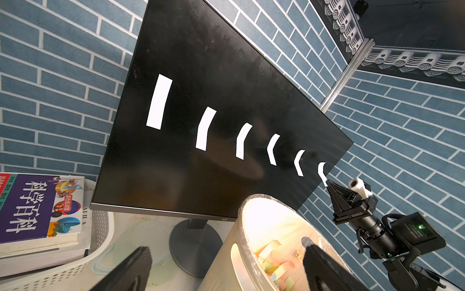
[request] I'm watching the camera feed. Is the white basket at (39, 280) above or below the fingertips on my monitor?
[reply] Below.
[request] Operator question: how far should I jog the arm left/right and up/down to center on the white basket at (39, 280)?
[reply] Left: 0.342 m, down: 0.232 m.
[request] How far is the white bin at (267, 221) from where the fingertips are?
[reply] About 0.358 m.
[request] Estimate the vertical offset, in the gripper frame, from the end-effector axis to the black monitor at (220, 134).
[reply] Down: 0.024 m.
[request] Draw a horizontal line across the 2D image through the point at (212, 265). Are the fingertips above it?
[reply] Yes.
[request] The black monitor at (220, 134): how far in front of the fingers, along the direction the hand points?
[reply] About 0.246 m.
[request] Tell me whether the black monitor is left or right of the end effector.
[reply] Left.
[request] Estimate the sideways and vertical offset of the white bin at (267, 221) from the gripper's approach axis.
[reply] Right: 0.103 m, down: 0.243 m.
